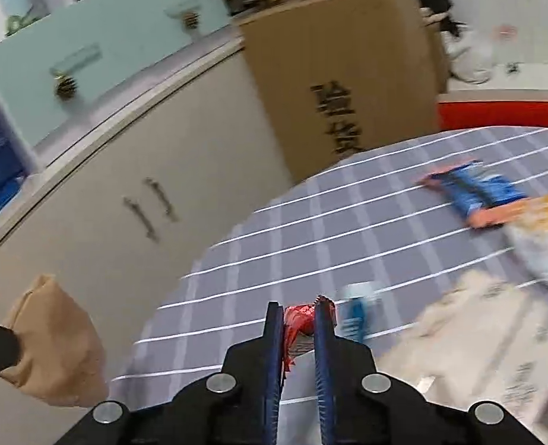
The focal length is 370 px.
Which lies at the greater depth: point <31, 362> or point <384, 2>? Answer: point <384, 2>
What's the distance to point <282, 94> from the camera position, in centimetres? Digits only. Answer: 99.7
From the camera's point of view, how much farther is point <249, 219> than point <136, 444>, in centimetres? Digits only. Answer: 28.9
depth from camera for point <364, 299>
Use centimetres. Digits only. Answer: 23.2
